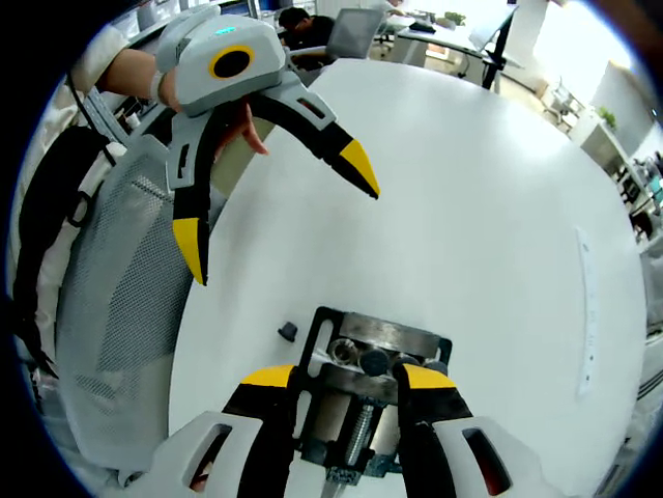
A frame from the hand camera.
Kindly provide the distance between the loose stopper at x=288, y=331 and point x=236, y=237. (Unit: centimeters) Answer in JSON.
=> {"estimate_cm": 13.3}
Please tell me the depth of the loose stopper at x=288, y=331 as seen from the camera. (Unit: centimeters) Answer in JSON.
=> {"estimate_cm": 19.4}
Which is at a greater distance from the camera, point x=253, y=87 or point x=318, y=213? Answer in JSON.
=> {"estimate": "point x=318, y=213"}
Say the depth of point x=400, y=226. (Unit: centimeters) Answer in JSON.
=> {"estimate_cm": 23.8}
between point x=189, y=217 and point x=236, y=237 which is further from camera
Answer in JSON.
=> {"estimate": "point x=236, y=237"}
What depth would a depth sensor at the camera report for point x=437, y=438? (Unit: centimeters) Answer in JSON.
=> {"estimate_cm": 4.7}
